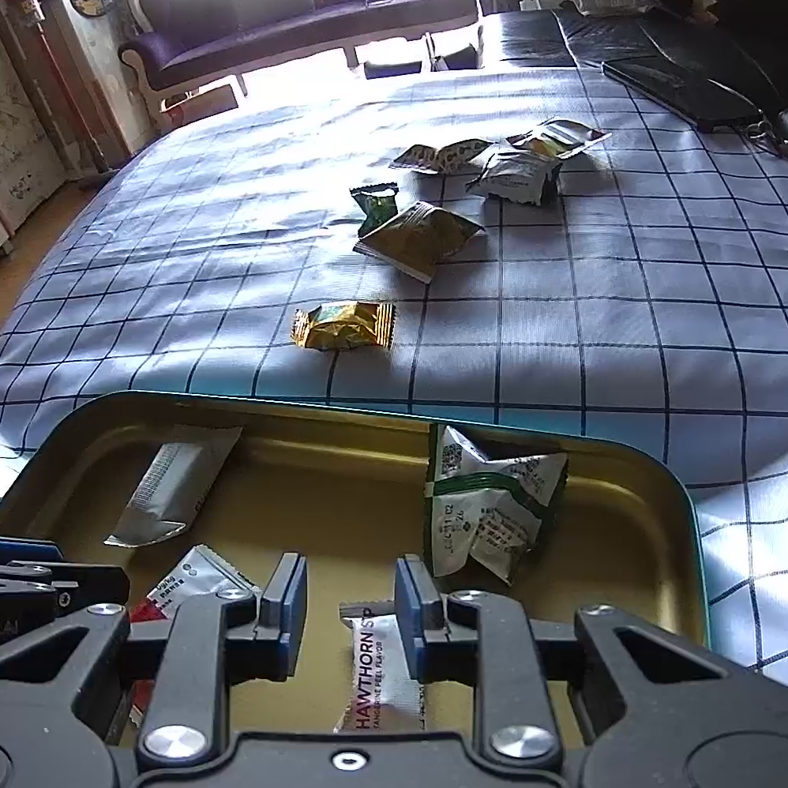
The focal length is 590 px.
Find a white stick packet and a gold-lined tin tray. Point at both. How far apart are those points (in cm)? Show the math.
White stick packet: pixel (168, 499), depth ~ 26.1 cm
Gold-lined tin tray: pixel (330, 484), depth ~ 27.6 cm
Offset across the image ~ 7.4 cm
Depth offset = 27.6 - 26.1 = 1.5 cm
Total distance = sqrt(offset across the image**2 + depth offset**2) = sqrt(7.4**2 + 1.5**2) = 7.6 cm
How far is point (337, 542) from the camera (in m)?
0.255
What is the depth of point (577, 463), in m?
0.244
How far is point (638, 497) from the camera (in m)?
0.231
